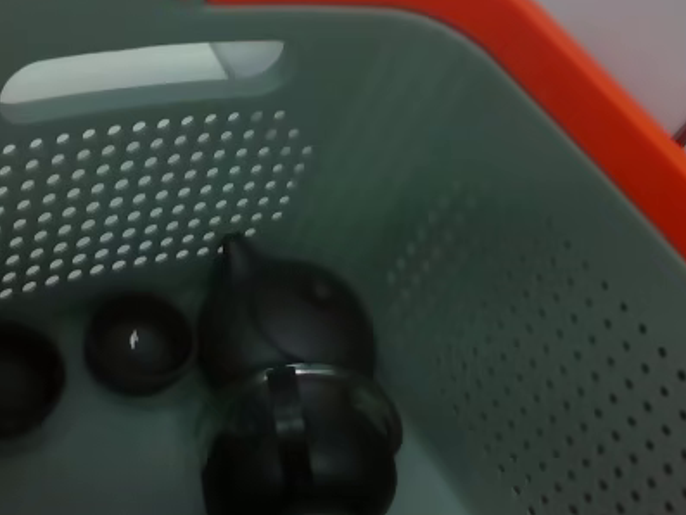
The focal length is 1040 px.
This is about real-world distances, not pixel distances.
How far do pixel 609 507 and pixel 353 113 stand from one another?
18.8 cm

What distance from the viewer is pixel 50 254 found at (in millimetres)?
412

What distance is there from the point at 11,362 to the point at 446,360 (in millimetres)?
187

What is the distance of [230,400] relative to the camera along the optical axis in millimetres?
414

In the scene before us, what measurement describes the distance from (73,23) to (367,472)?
199 millimetres

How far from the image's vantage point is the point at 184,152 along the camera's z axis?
1.339 ft

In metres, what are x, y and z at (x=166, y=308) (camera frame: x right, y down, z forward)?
(-0.078, 0.023, 0.458)

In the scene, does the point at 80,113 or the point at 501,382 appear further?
the point at 501,382

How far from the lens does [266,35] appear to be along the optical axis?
38.2cm

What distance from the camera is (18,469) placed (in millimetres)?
408

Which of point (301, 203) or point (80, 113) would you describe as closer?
point (80, 113)

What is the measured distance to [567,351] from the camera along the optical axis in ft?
1.37

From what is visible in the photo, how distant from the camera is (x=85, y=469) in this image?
41.9 cm

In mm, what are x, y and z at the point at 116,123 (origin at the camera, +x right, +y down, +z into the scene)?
(-83, -49, 376)

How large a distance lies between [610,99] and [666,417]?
0.12 metres

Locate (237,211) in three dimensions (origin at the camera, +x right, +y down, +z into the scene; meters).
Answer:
(-0.046, -0.020, 0.456)

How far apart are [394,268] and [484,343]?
54 millimetres

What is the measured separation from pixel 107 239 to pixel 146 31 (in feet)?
0.36

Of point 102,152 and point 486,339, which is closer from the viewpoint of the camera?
point 102,152

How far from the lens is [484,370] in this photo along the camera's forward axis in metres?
0.46

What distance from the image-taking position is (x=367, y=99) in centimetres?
44.3
